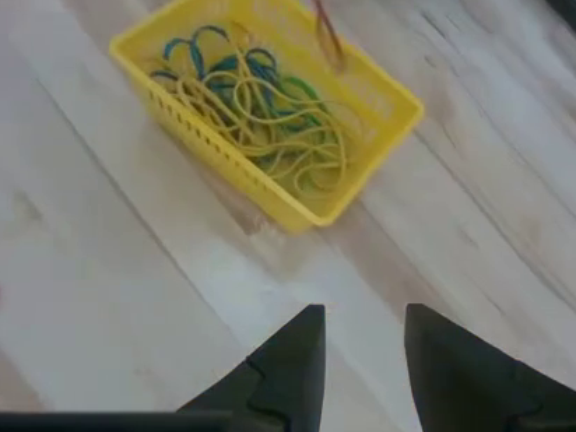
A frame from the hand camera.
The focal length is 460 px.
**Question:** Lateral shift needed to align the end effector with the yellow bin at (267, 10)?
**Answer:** Left 4.8 centimeters

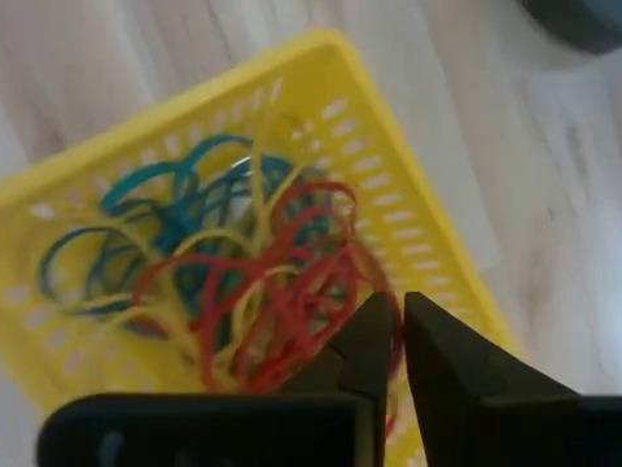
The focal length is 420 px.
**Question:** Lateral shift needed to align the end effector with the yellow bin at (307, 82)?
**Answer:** Left 2.6 centimeters

